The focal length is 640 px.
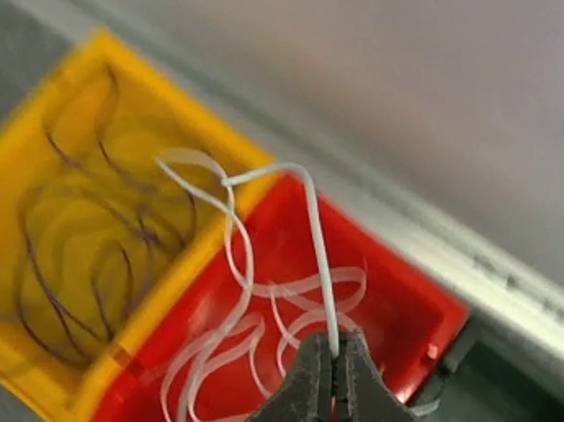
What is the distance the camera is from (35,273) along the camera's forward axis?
0.389 m

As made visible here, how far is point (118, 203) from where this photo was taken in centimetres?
40.0

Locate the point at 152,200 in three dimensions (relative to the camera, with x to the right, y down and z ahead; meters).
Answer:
(-0.078, -0.006, 0.399)

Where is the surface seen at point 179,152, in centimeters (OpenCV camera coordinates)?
(-5.8, -3.2, 37.8)

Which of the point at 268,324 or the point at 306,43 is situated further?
the point at 268,324

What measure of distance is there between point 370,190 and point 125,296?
18.5 centimetres

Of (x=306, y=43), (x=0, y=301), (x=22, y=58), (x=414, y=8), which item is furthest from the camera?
(x=22, y=58)

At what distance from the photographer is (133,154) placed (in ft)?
1.309

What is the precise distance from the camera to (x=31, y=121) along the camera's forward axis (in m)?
0.338

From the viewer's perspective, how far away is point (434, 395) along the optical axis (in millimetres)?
301

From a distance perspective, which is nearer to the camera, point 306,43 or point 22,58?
point 306,43

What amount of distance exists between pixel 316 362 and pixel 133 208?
0.295 metres

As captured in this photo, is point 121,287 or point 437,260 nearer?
point 121,287

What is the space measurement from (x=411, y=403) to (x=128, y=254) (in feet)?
0.622

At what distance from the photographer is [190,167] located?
37.7 cm

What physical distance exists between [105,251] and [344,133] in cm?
17.0

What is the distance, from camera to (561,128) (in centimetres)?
28.4

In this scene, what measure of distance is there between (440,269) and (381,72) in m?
0.167

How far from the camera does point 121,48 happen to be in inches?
13.78

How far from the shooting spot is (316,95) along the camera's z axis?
0.408 meters

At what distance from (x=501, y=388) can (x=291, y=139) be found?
0.729 feet

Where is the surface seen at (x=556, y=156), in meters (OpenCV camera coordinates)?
(0.134, -0.027, 0.305)

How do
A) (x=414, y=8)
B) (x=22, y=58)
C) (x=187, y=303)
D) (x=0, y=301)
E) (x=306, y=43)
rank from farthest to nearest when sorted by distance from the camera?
(x=22, y=58), (x=0, y=301), (x=306, y=43), (x=187, y=303), (x=414, y=8)
